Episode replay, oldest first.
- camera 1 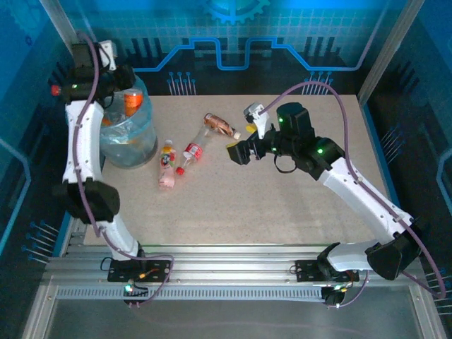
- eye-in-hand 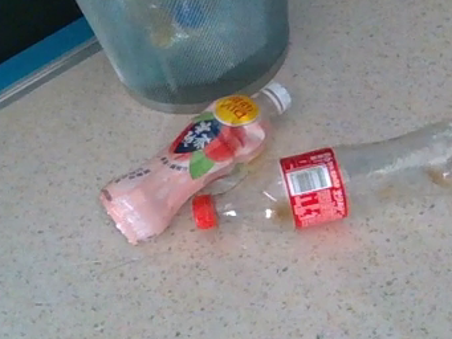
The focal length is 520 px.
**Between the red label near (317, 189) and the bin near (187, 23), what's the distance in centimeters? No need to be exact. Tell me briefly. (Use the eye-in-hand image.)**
approx 19 centimetres

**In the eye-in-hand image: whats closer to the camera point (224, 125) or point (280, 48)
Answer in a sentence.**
That would be point (224, 125).

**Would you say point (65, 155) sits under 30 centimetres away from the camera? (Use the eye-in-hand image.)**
no

